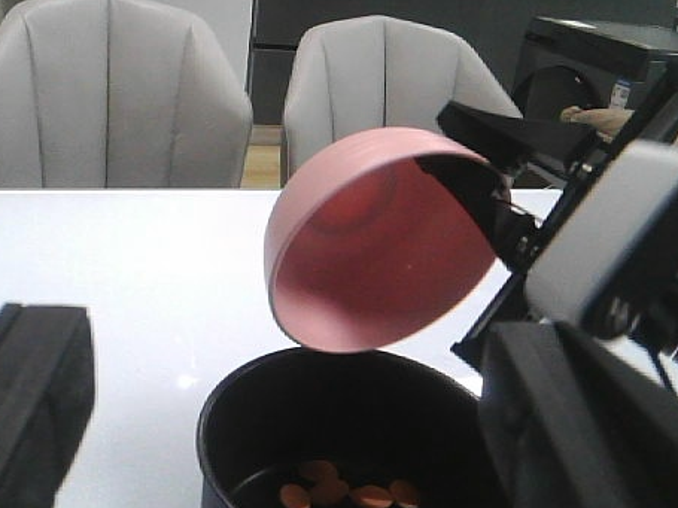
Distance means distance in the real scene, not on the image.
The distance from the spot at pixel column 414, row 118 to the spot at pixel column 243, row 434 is 4 feet.
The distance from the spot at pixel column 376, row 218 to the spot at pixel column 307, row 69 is 3 feet.
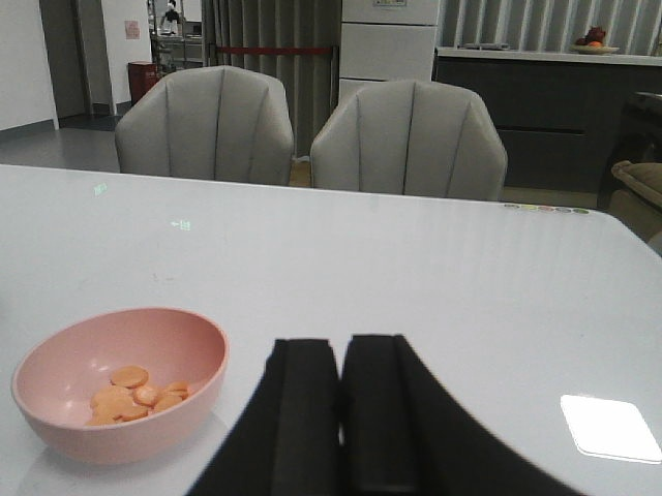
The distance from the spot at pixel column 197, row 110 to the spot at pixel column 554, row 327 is 4 feet.
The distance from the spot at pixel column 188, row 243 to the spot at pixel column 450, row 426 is 2 feet.
